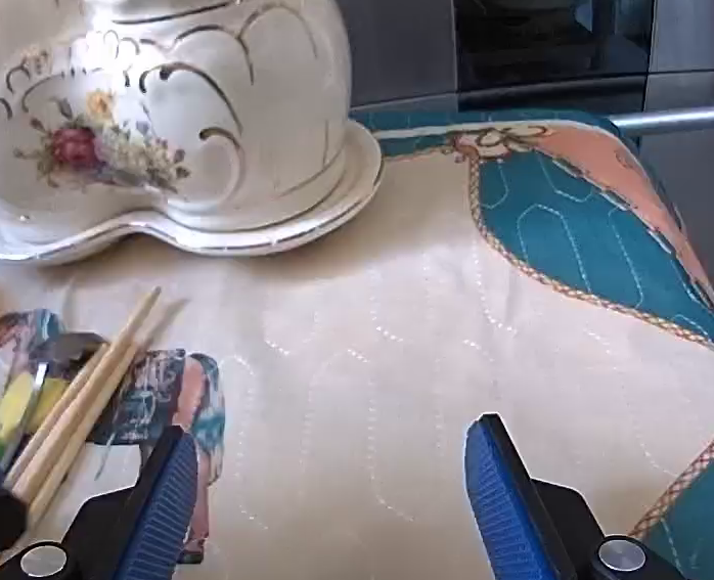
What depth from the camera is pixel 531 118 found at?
11.80 inches

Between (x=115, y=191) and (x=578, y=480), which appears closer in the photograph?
(x=578, y=480)

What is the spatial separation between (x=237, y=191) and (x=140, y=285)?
6.3cm

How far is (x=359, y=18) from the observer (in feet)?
1.523

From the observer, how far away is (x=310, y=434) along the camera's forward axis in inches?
7.05

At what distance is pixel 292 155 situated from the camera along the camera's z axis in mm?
206

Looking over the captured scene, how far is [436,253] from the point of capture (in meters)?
0.231

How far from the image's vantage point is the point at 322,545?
0.500ft

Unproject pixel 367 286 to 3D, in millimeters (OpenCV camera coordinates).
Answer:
(4, -1, 223)

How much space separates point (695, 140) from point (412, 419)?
0.557 m

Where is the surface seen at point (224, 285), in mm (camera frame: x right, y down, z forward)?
(-50, -2, 233)

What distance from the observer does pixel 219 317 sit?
0.221 metres

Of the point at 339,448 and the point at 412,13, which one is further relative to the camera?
the point at 412,13

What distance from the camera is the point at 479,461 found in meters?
0.113

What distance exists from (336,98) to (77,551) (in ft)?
0.555

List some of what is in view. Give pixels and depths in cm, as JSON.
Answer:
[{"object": "white floral two-pot holder", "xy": [126, 96], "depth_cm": 18.5}, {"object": "patterned cloth", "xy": [434, 321], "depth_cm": 20.7}]

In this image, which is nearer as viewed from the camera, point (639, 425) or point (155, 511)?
point (155, 511)
